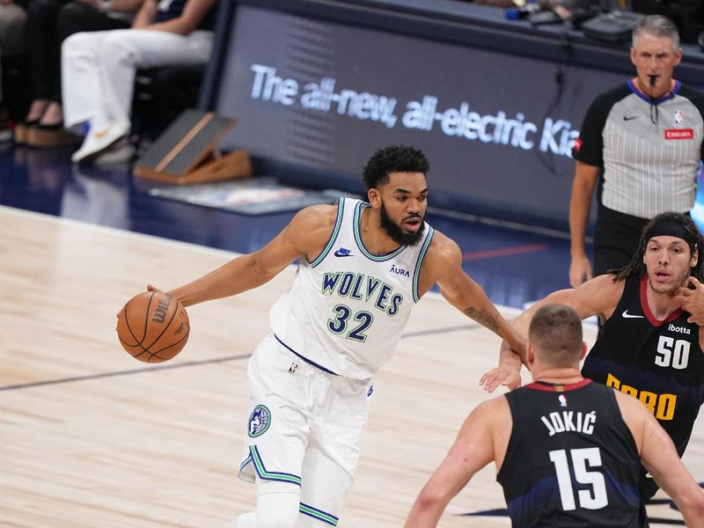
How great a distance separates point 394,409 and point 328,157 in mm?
10620

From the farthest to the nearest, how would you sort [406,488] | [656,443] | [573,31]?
[573,31] > [406,488] > [656,443]

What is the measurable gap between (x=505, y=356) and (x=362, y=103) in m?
15.3

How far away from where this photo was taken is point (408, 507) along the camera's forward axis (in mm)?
13422

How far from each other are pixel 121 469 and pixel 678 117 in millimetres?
3369

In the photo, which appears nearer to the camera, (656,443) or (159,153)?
(656,443)

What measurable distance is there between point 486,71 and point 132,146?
5.42 metres

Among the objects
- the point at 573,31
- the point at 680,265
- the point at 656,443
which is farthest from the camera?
the point at 573,31

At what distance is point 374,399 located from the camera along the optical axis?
645 inches

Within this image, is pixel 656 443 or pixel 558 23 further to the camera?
pixel 558 23

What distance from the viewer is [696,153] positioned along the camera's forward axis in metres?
14.7

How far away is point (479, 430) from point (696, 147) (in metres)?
6.33

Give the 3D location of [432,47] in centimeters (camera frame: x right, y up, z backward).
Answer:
(72, 194, -2544)

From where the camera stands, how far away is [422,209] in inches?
423

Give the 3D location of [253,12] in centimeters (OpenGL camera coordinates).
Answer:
(-95, 240, -2723)

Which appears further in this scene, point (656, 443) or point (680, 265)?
point (680, 265)

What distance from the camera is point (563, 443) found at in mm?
8500

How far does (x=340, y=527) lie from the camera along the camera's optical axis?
1273cm

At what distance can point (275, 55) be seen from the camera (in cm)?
2695

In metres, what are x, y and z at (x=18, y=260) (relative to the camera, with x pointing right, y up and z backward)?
(-2.47, 0.03, -21.06)

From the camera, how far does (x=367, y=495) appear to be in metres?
13.6

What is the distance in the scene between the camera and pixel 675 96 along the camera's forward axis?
14.6m

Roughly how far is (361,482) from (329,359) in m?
3.03
